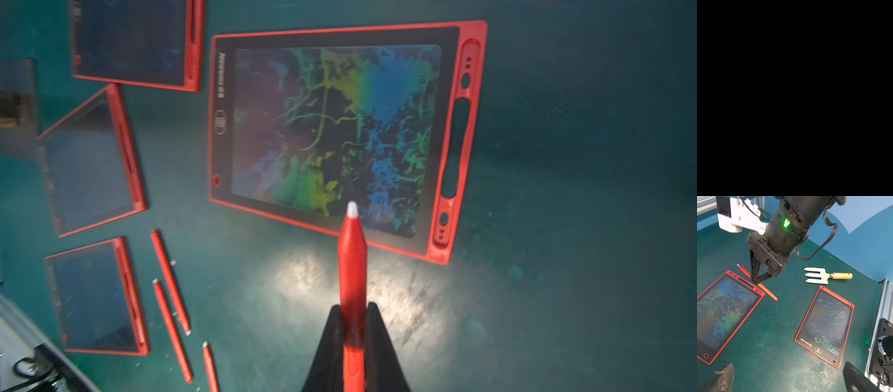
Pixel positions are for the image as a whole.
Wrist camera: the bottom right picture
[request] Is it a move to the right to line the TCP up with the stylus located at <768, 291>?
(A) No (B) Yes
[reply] A
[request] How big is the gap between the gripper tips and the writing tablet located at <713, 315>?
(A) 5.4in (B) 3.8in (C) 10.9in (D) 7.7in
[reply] C
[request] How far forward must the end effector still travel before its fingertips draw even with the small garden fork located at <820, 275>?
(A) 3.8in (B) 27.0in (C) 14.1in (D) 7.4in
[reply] C
